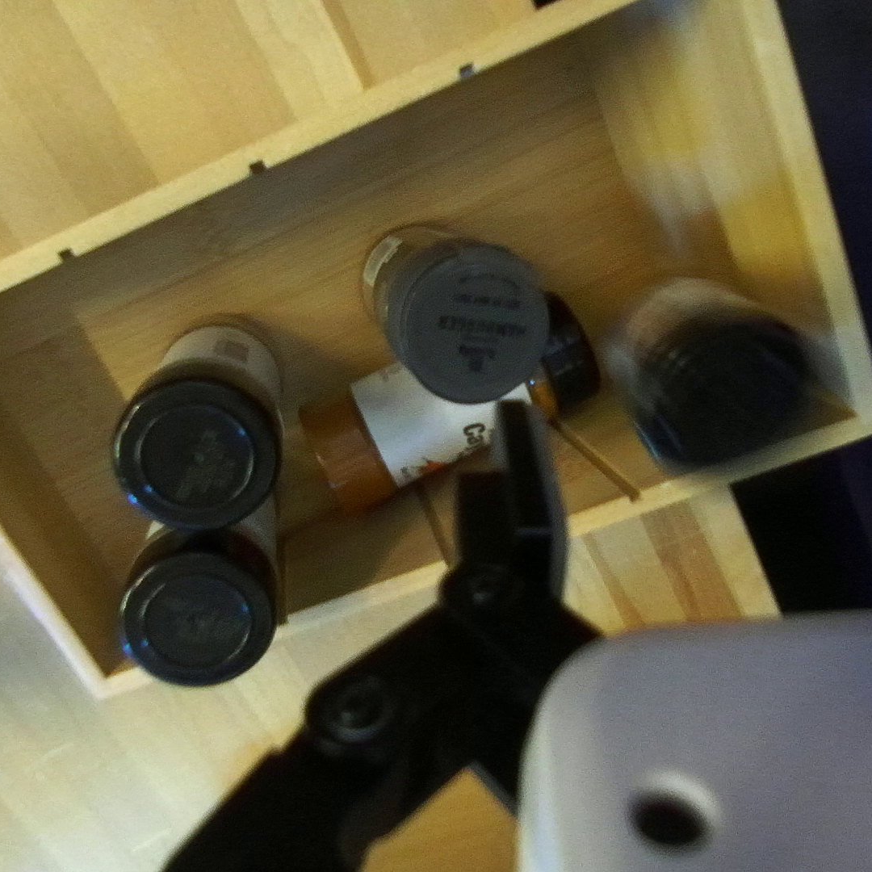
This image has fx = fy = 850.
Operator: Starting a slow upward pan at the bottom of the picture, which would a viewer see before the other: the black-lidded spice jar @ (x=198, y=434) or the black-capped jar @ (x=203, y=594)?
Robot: the black-capped jar
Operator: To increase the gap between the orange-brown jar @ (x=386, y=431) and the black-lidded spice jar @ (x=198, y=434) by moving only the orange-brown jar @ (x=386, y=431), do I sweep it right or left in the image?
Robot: right
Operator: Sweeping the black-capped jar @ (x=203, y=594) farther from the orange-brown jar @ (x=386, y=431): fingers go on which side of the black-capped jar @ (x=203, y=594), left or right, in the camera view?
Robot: right
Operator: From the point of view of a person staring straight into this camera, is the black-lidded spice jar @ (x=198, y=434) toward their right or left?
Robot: right
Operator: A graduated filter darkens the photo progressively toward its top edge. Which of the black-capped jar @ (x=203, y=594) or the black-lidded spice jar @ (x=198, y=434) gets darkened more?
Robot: the black-lidded spice jar
